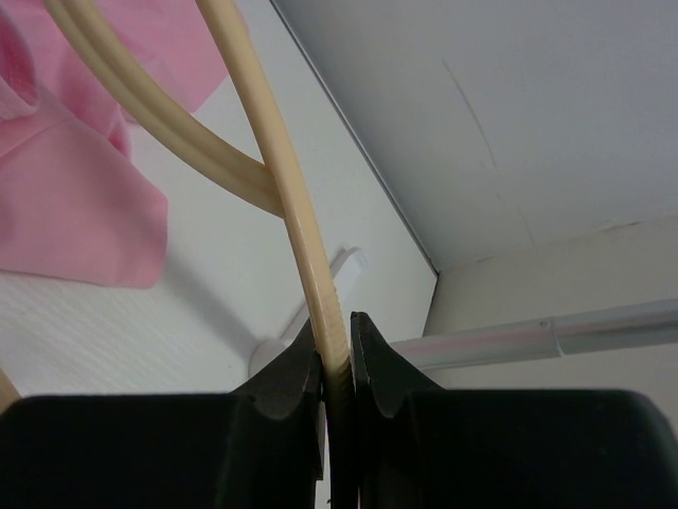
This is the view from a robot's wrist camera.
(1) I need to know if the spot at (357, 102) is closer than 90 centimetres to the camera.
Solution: yep
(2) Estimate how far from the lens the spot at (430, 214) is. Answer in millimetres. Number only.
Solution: 716
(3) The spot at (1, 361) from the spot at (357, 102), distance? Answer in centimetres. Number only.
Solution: 53
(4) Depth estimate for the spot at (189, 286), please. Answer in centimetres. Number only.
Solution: 34
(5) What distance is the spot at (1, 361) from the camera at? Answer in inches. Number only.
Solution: 9
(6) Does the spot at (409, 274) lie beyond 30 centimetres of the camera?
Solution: yep
